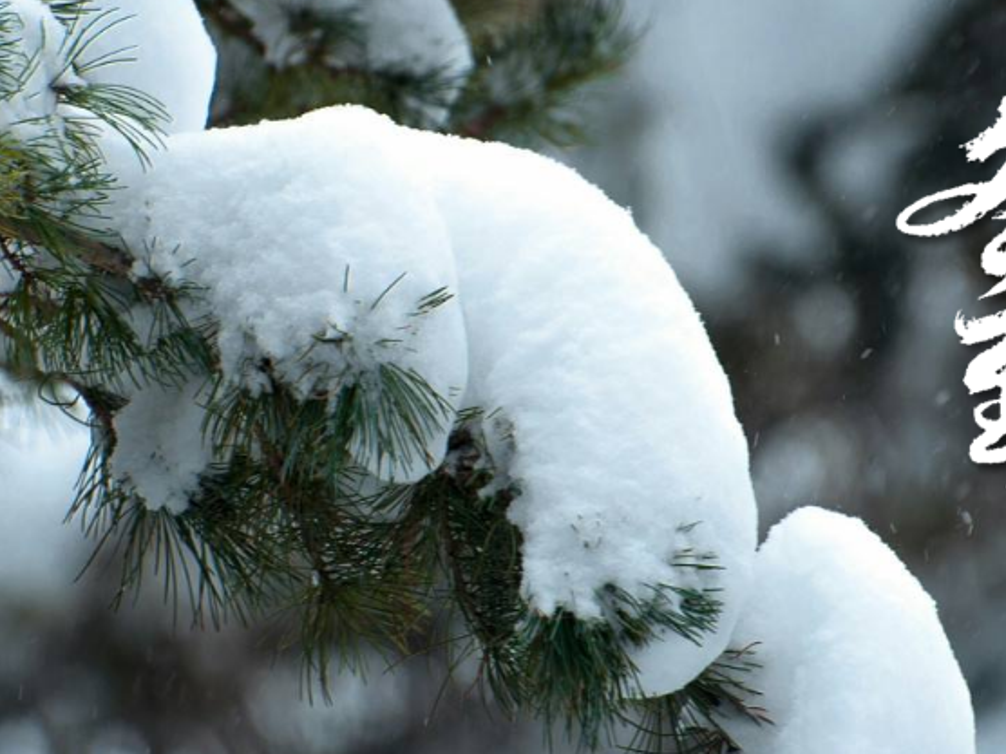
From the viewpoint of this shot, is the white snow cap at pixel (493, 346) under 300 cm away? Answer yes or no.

Yes.

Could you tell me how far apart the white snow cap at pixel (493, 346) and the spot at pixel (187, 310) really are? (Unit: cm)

It's about 15.2 cm.

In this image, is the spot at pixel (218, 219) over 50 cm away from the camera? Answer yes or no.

Yes.

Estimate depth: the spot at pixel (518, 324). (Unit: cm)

It's about 104.6 cm away.

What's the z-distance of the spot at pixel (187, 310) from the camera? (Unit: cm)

I'd say 103.4 cm.

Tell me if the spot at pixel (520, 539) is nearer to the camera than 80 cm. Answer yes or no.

No.

